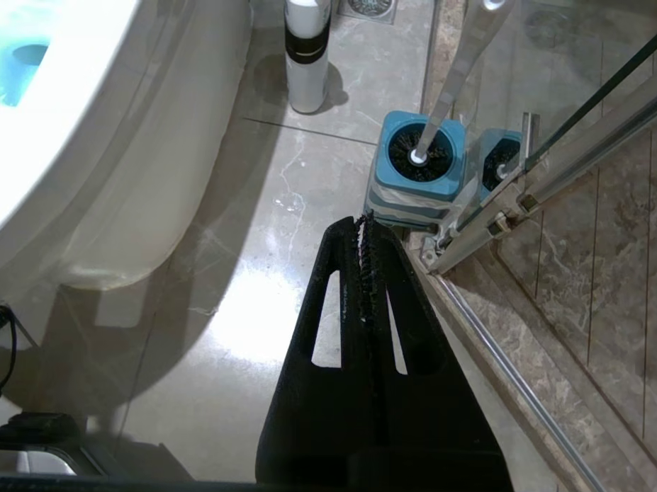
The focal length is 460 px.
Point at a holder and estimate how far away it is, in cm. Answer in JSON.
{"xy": [422, 166], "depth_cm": 54.7}
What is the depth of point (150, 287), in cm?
67.7
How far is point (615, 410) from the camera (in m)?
0.640
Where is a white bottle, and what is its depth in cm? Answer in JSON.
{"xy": [306, 56], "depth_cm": 61.1}
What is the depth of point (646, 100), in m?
0.237
